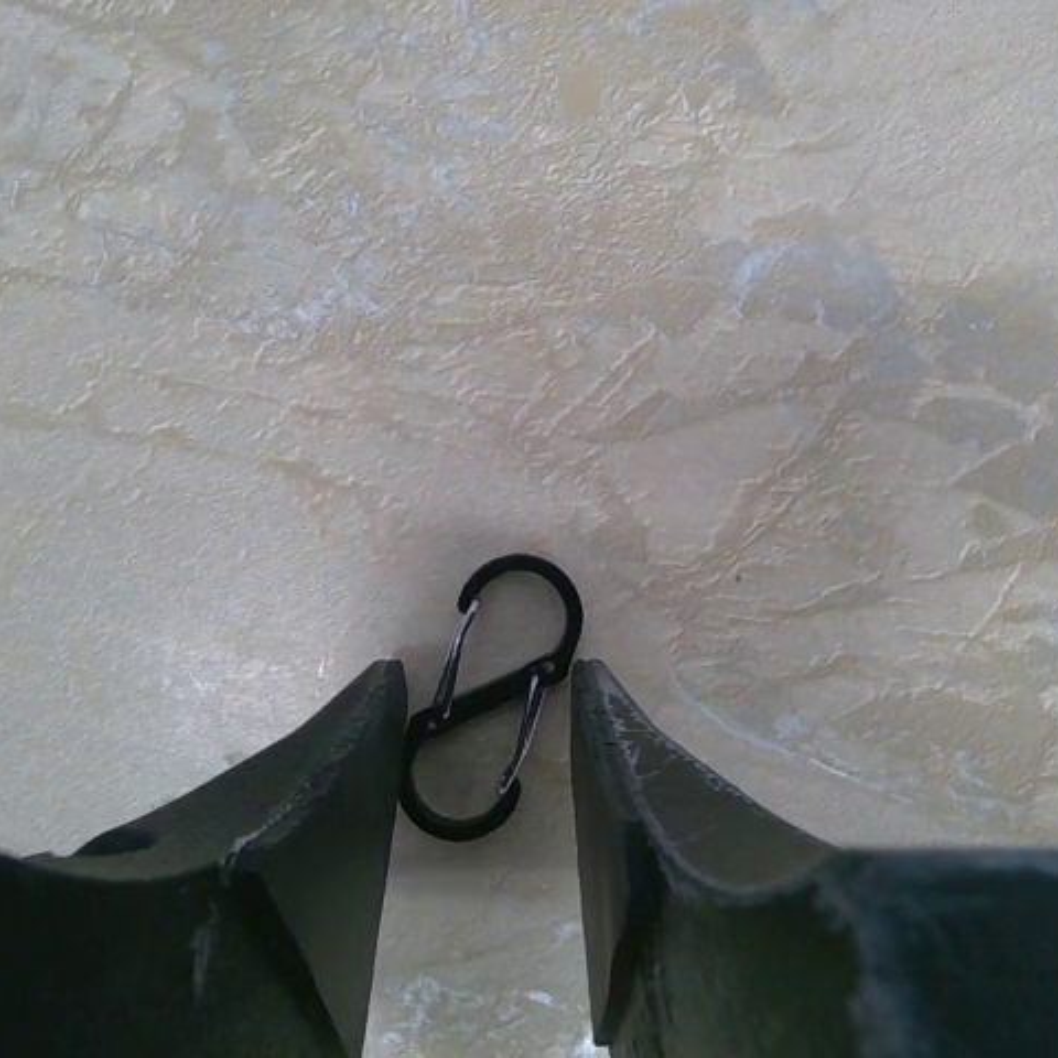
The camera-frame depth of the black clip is 15.2cm.
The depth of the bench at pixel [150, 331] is 15.3cm.
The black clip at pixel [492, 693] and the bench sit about 8.9cm from each other.
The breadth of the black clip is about 1.8cm.
